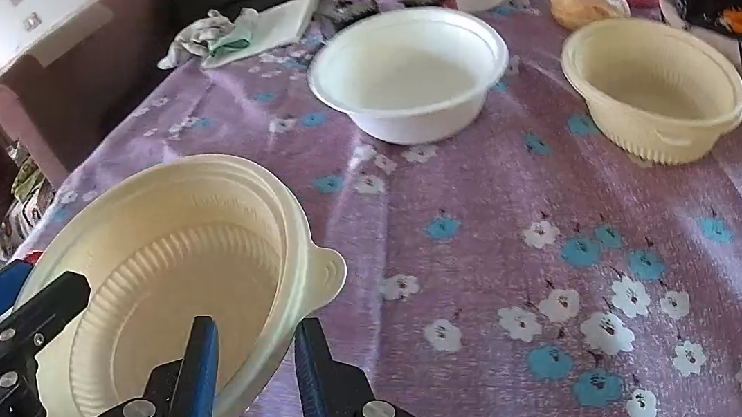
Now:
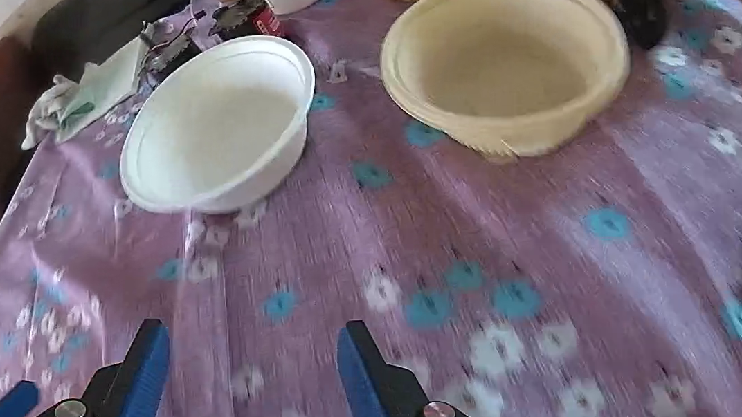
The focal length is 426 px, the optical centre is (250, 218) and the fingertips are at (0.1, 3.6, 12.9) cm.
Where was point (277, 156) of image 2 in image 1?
[462, 103]
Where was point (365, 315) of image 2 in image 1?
[522, 252]
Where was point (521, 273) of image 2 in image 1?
[652, 247]
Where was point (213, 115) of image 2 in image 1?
[400, 63]
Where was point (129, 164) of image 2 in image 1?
[319, 76]
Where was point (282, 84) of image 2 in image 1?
[470, 55]
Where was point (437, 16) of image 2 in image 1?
[606, 40]
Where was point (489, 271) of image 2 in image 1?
[627, 240]
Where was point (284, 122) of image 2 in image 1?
[470, 83]
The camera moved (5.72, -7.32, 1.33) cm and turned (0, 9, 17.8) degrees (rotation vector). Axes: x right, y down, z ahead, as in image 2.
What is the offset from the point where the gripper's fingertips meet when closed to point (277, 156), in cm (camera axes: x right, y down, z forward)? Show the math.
In image 1: (462, 103)
Lens distortion: too large to triangulate
Estimated depth ~ 24.8 cm
Right of the camera = (x - centre x) * depth / focal length = (277 - 250) * 24.8 / 426 = 1.6 cm
Down from the camera = (y - centre y) * depth / focal length = (156 - 218) * 24.8 / 426 = -3.6 cm
From the fingertips = (right, down, depth) - fingertips = (1.6, -3.6, 24.8) - (0.1, 3.6, 12.9) = (1.5, -7.2, 11.9) cm
Is that point where the fingertips would close? no
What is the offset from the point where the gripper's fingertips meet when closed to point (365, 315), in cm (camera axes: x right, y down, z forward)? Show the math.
In image 1: (522, 252)
Lens distortion: too large to triangulate
Estimated depth ~ 20.5 cm
Right of the camera ~ 5.8 cm
Down from the camera ~ 4.9 cm
From the fingertips = (right, down, depth) - fingertips = (5.8, 4.9, 20.5) - (0.1, 3.6, 12.9) = (5.7, 1.3, 7.6) cm
Is that point where the fingertips would close? no
